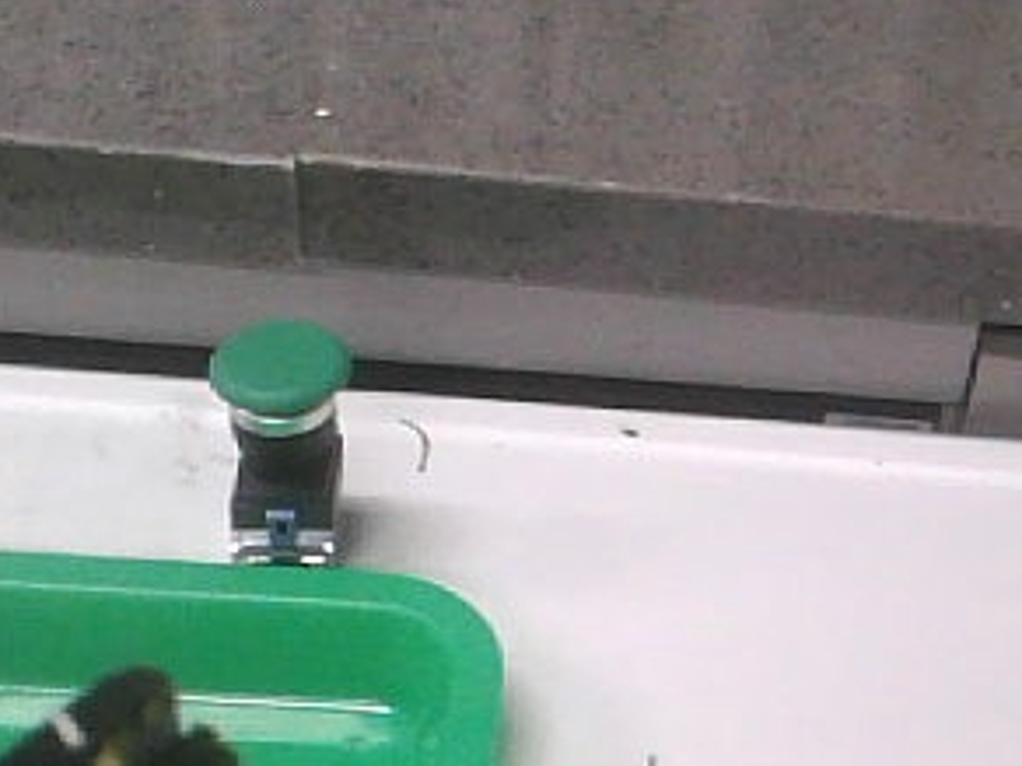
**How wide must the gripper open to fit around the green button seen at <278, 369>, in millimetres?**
38 mm

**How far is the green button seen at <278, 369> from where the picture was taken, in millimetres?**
484 mm

